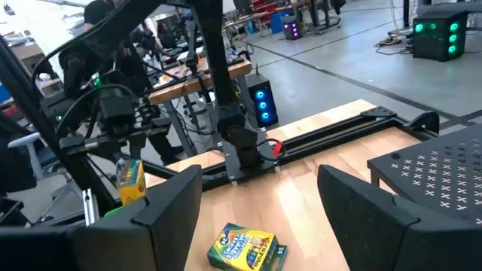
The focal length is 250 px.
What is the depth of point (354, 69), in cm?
319.0
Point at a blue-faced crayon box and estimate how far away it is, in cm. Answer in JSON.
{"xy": [246, 249], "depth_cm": 38.8}
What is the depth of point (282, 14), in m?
5.856
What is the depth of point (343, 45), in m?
4.179
